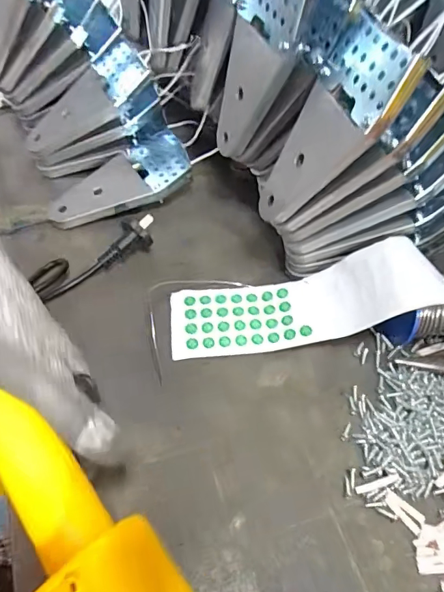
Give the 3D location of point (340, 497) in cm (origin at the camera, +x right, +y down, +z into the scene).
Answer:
(7.9, 13.5, 28.5)

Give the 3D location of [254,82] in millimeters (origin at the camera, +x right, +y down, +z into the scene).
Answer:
(23, -153, 323)

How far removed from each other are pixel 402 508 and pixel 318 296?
162 millimetres

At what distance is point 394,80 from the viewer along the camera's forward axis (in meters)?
0.246

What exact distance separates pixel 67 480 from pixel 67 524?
2.0 cm

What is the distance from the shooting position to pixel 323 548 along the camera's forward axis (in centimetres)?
26.8

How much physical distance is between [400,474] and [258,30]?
1.048ft

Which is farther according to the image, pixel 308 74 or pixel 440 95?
pixel 308 74

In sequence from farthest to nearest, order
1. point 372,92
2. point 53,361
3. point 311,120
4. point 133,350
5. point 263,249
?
1. point 263,249
2. point 133,350
3. point 311,120
4. point 372,92
5. point 53,361

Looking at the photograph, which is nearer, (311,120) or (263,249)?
(311,120)

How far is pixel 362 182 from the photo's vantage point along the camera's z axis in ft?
0.968

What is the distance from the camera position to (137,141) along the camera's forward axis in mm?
451

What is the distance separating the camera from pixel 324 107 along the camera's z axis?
293 millimetres

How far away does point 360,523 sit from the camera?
0.276m

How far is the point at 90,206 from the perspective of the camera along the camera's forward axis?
1.333ft

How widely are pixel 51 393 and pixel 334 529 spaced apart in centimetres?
19.7

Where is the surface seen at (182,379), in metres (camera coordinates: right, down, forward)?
(-0.030, 0.065, 0.333)

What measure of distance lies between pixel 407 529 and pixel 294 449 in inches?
3.35

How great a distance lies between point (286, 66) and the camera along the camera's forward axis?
11.69 inches

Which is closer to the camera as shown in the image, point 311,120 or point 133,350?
point 311,120

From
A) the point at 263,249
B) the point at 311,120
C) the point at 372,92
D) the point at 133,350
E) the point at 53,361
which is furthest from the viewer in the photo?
the point at 263,249

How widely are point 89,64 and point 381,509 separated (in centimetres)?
46.5

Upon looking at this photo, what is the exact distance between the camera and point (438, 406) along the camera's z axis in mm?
312
